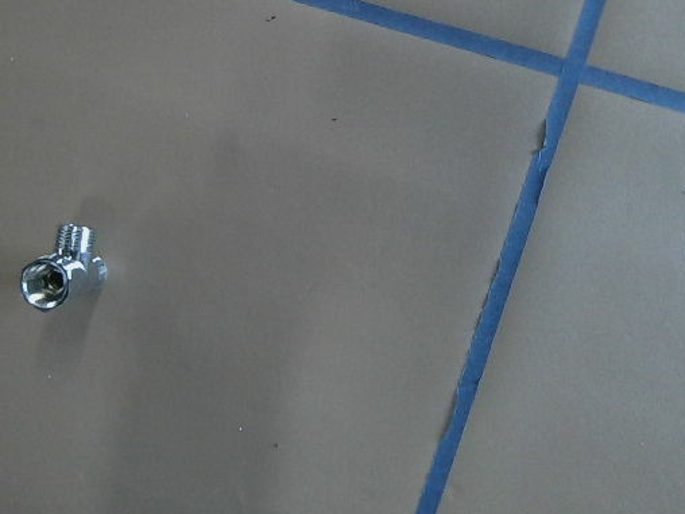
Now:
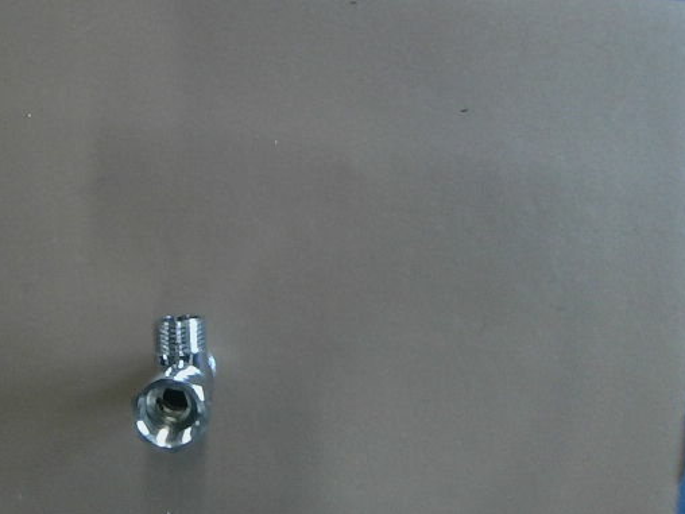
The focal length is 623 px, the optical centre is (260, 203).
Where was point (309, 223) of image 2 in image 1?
[199, 181]
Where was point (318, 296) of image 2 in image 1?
[194, 237]
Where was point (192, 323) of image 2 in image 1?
[85, 230]
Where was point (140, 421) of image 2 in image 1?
[25, 284]
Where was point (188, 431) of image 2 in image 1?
[56, 301]
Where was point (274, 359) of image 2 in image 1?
[151, 278]
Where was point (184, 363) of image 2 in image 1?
[72, 257]
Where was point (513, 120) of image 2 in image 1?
[369, 135]
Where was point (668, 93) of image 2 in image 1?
[495, 138]
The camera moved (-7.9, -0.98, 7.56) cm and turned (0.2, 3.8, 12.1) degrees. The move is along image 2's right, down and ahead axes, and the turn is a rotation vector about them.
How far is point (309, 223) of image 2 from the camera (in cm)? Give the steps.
In image 1: (199, 181)
Lens distortion: small
With the camera's turn undone = (199, 181) rotated by (-0.2, -3.8, -12.1) degrees = (154, 201)
Shift in x = 154 - 309 = -155 px
Pixels from centre = 154 - 260 = -106 px
Depth = (focal length * move right - pixels from centre * move ahead) / shift = (623 * (-7.9) - (-106) * 7.56) / (-155) = (-4921.7 - (-801.36)) / (-155) = -4120.34 / (-155) = 26.6 cm
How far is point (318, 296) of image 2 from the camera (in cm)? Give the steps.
In image 1: (194, 237)
Lens distortion: small
With the camera's turn undone = (194, 237) rotated by (-0.2, -3.8, -12.1) degrees = (161, 257)
Shift in x = 161 - 318 = -157 px
Pixels from centre = 161 - 260 = -99 px
Depth = (focal length * move right - pixels from centre * move ahead) / shift = (623 * (-7.9) - (-99) * 7.56) / (-157) = (-4921.7 - (-748.44)) / (-157) = -4173.26 / (-157) = 26.6 cm
